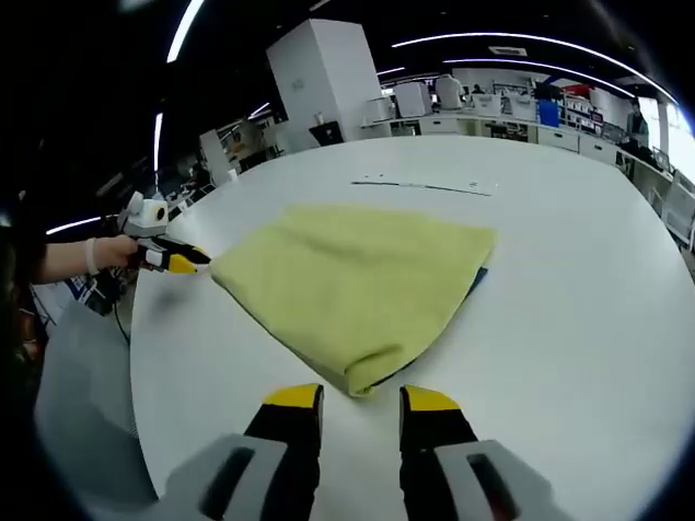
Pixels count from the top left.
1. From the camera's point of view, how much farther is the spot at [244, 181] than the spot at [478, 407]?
1.066 meters
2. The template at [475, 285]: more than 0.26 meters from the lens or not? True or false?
false
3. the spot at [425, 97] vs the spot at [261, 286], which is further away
the spot at [425, 97]
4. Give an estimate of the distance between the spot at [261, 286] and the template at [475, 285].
0.230 meters
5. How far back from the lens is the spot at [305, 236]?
0.315 meters
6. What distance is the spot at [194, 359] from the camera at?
0.195 meters
